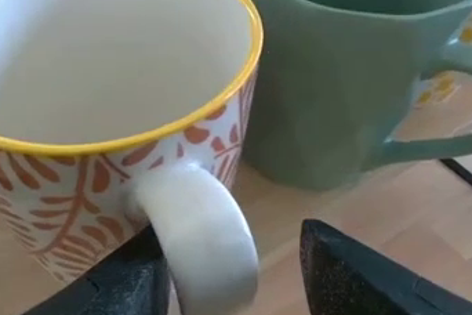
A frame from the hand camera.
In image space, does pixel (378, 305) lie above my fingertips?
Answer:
No.
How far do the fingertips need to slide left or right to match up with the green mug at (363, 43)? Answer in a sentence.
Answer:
To line the gripper up with the green mug at (363, 43), it needs to move 4.3 centimeters right.
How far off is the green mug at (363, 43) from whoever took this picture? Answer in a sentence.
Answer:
The green mug at (363, 43) lies at roughly 13.9 centimeters from the camera.
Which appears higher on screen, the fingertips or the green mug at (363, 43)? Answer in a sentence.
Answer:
In the photo, the green mug at (363, 43) appears higher than the fingertips.
